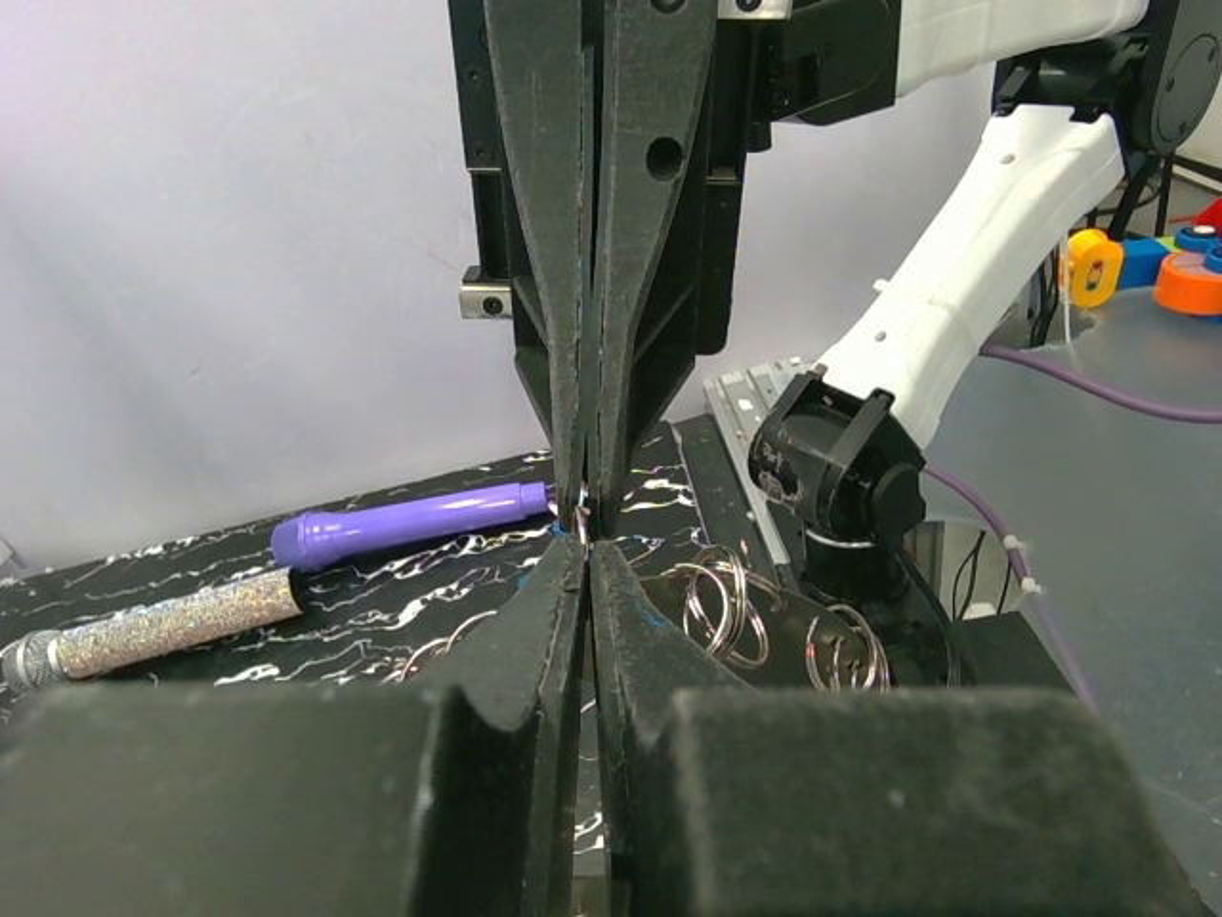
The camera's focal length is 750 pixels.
(1) What is the depth value of the glittery tube at pixel <138, 635>? I need it in cm. Use a full sentence.
Solution: From where the picture was taken, the glittery tube at pixel <138, 635> is about 57.5 cm away.
(2) I'm curious how wide the glittery tube at pixel <138, 635> is. I need it in cm. Use a full sentence.
Solution: Edge to edge, the glittery tube at pixel <138, 635> spans 4.0 cm.
(3) What's the span of the glittery tube at pixel <138, 635> along its longest direction? I need it in cm. Use a full sentence.
Solution: Measured along its longest side, the glittery tube at pixel <138, 635> is about 18.7 cm.
(4) how far between the purple pen at pixel <316, 539> and the glittery tube at pixel <138, 635>
I need it in cm. Use a full sentence.
Solution: A straight line from the purple pen at pixel <316, 539> to the glittery tube at pixel <138, 635> would be 14.9 cm long.
(5) distance camera the purple pen at pixel <316, 539>
I need it in cm. Use a full sentence.
Solution: The picture puts the purple pen at pixel <316, 539> at a depth of 61.4 cm.
